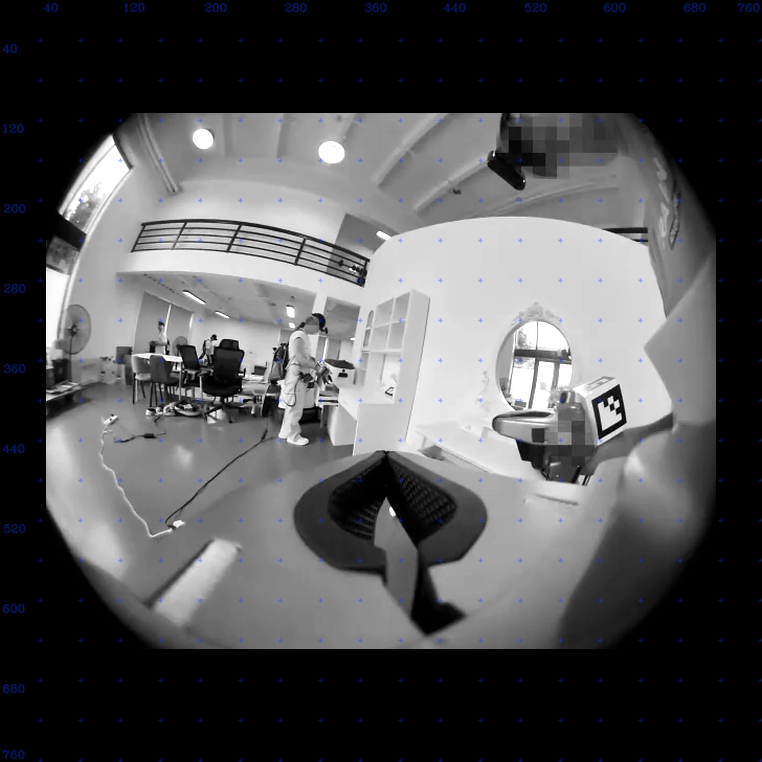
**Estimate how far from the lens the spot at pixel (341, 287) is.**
Roughly 310 centimetres

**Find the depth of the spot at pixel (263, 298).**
Roughly 313 centimetres

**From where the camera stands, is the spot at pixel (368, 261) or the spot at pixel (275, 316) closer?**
The spot at pixel (368, 261)

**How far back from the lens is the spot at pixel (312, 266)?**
Roughly 284 centimetres

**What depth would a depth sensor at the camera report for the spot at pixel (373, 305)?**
Roughly 275 centimetres

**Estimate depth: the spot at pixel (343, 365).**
Roughly 263 centimetres

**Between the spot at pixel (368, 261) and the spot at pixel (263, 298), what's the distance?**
Roughly 277 centimetres

